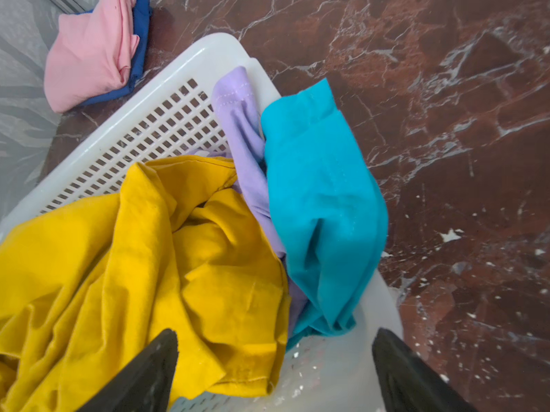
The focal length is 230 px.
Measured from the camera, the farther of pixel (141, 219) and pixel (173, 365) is pixel (141, 219).
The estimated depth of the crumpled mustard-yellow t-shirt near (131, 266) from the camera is 16.0 centimetres.
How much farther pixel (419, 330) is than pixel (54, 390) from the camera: 3.8 centimetres.
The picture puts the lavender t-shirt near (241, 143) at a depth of 16.3 centimetres.
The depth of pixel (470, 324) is 17.0 centimetres.
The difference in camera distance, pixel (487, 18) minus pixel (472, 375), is 5.6 centimetres.
